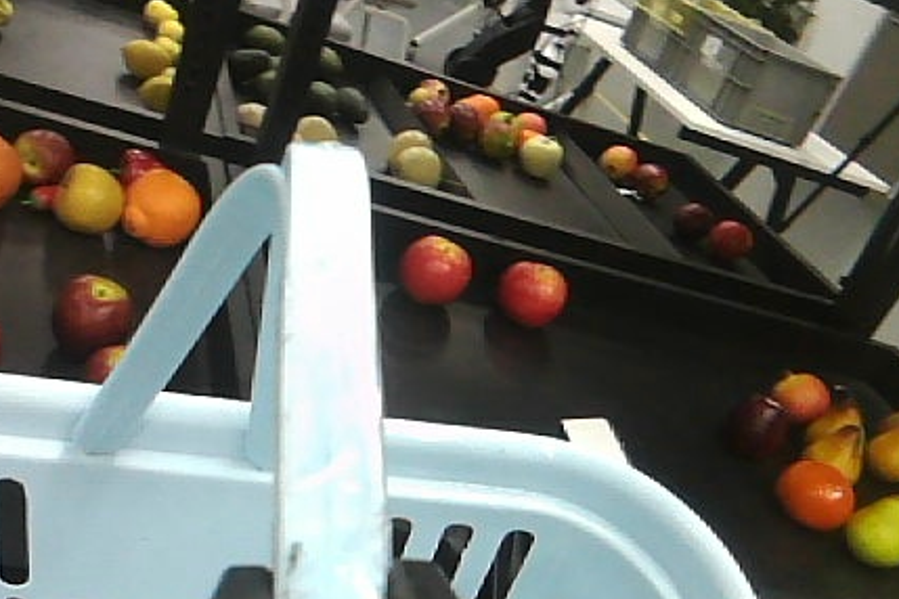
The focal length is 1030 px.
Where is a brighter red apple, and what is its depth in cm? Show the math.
Location: (91, 317)
Edge pixels: (53, 317), (130, 317)
Span in pixels = 130 − 53 = 77 px
Real span ≈ 7.2 cm
Depth = focal length × real span ÷ span in pixels = 1030 × 7.2 ÷ 77 = 96.3 cm
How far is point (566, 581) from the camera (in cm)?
27.1
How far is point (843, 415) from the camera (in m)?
1.388
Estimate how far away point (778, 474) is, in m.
1.335
